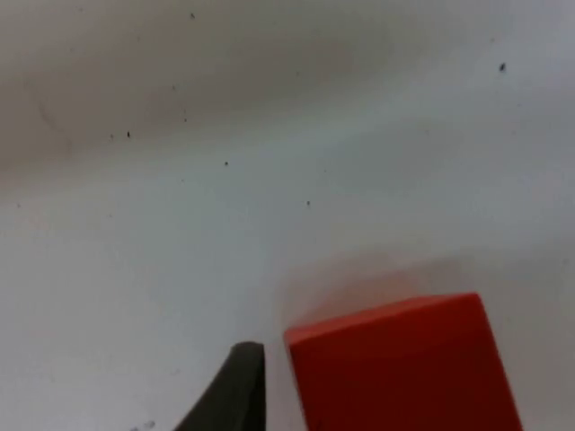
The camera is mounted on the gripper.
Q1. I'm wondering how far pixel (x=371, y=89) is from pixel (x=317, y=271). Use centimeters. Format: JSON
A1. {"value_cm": 6}

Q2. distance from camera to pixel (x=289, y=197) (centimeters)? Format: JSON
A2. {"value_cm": 18}

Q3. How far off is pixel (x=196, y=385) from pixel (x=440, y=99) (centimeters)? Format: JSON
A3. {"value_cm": 12}

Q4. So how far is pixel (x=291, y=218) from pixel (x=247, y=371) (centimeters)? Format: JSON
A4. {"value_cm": 8}

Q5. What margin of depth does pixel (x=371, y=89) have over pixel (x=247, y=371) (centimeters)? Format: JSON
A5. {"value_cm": 8}

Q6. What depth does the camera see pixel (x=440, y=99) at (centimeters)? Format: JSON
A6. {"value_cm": 18}

